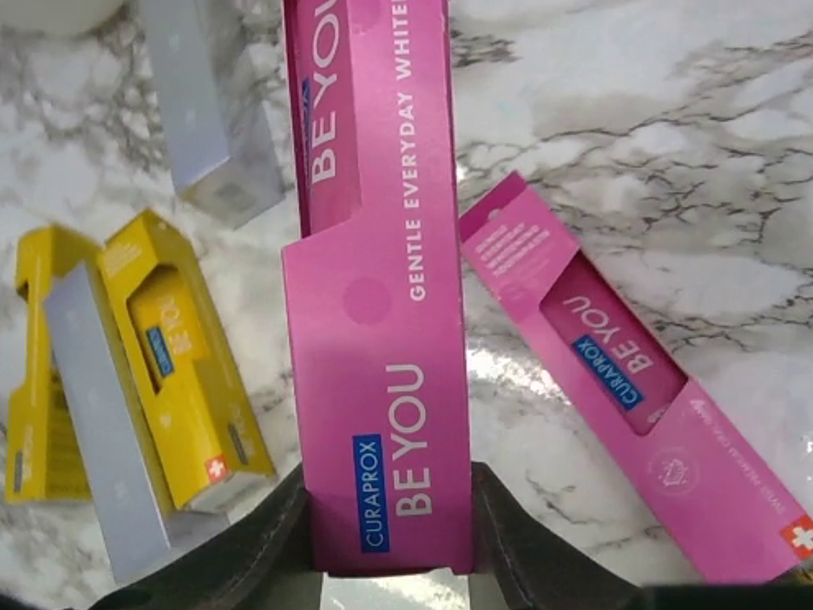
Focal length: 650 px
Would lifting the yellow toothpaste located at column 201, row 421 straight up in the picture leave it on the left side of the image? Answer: Yes.
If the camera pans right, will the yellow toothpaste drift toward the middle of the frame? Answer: No.
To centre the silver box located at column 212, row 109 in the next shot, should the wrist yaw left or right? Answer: Left.
